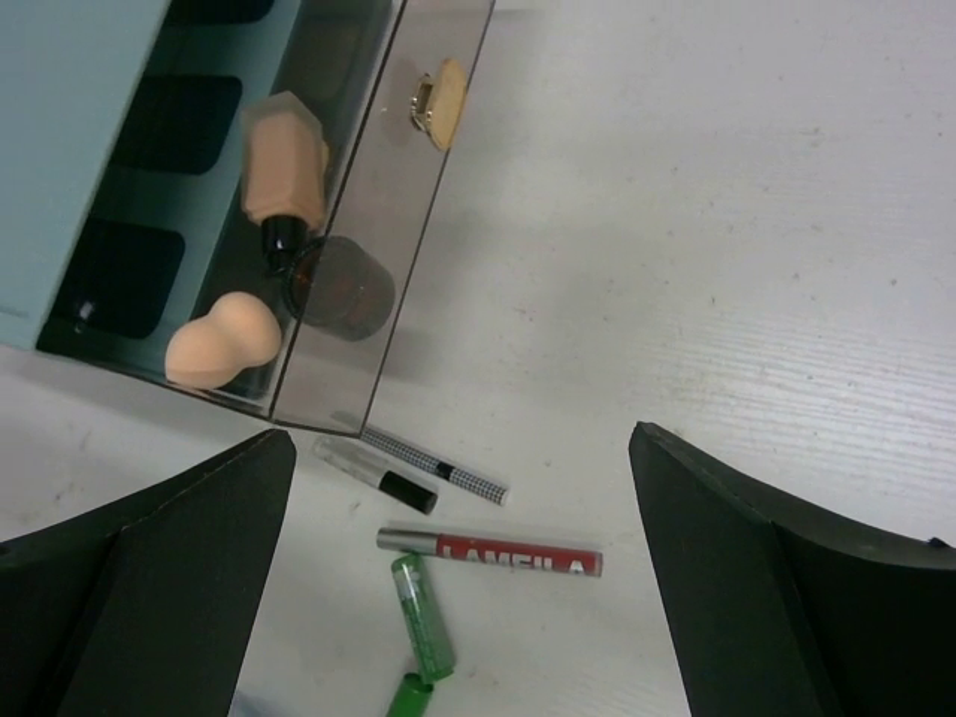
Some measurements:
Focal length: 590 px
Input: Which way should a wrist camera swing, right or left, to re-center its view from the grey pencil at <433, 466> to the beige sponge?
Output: left
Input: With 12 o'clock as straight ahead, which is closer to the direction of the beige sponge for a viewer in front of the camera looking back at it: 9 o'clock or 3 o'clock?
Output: 3 o'clock
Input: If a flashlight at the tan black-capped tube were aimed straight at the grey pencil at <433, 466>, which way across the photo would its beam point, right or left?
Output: right
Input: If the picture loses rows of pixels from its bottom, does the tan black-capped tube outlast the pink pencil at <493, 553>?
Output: yes
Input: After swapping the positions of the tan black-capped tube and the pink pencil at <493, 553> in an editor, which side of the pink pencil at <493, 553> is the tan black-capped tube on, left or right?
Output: right
